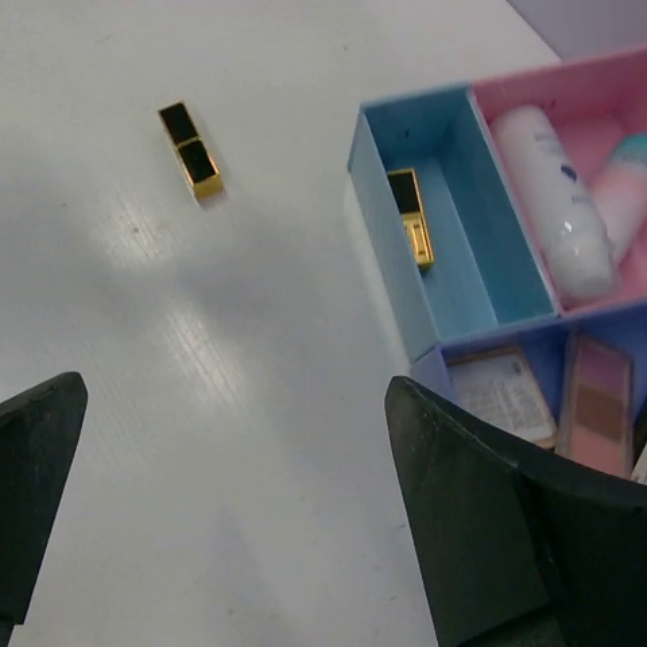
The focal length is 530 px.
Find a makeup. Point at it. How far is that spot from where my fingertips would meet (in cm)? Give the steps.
Where the fingertips would meet: pixel (232, 387), depth ≈ 14.9 cm
Makeup: pixel (596, 432), depth ≈ 32.7 cm
Ahead = object depth - fingertip depth = 32.7 - 14.9 = 17.8 cm
Right of the fingertips ≈ 22.0 cm
Down from the fingertips ≈ 5.1 cm
Total distance = √(ahead² + right² + down²) = √(17.8² + 22.0² + 5.1²) = 28.8 cm
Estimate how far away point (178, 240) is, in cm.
40.8
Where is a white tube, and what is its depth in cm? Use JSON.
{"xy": [566, 223], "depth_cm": 31.3}
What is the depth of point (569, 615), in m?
0.07
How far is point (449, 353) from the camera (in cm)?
33.2
